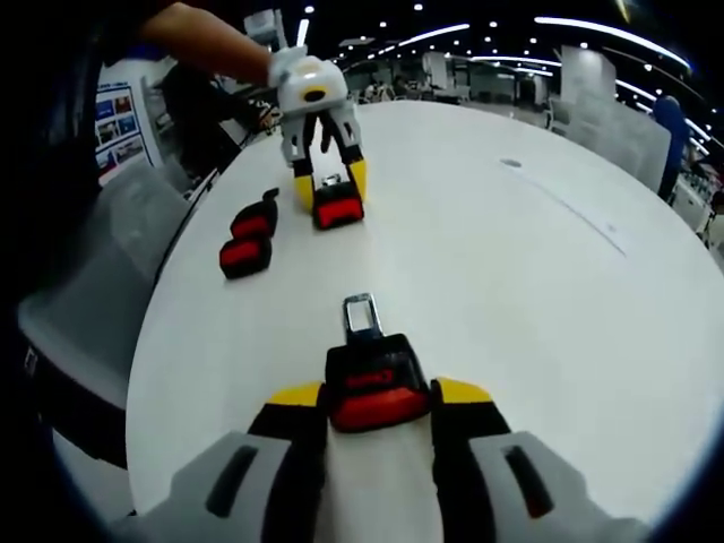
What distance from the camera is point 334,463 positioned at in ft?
0.332

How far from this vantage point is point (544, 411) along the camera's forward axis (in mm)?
98

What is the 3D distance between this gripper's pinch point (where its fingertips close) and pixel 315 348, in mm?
52

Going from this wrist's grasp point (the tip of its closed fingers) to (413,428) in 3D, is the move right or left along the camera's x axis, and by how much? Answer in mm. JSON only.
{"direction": "right", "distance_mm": 20}

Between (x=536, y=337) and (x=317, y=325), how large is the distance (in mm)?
158

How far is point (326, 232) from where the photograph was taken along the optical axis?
24.9cm

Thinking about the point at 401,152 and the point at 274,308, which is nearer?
the point at 274,308

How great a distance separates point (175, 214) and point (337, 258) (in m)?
0.403

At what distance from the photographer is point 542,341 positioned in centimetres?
13.0

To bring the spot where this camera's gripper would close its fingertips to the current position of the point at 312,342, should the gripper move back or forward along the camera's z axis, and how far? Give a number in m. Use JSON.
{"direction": "forward", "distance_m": 0.033}

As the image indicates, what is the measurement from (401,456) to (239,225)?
0.259 metres

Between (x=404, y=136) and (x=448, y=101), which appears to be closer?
(x=404, y=136)

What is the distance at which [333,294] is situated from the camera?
186 mm

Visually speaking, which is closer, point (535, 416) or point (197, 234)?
point (535, 416)

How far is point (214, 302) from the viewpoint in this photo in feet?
0.651

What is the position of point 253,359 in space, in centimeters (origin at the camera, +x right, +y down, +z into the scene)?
(-8.4, 5.9, 15.3)

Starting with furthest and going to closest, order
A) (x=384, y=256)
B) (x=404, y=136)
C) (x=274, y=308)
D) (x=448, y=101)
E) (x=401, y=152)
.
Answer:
(x=448, y=101) > (x=404, y=136) > (x=401, y=152) > (x=384, y=256) > (x=274, y=308)

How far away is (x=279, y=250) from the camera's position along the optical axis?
0.782 feet

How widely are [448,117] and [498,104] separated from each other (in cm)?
549.0

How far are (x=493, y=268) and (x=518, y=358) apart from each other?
0.268ft

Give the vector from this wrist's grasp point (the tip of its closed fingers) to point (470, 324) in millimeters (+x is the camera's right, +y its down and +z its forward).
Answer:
(64, -31, 26)

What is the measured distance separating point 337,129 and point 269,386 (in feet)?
0.890

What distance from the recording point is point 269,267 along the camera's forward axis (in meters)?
0.222

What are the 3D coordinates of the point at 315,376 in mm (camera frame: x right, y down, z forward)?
(-35, 62, 141)

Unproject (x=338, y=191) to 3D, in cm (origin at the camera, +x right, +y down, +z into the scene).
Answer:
(-3.4, -9.4, 24.7)

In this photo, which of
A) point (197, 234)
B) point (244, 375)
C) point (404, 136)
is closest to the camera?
point (244, 375)

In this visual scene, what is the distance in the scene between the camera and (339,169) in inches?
15.22
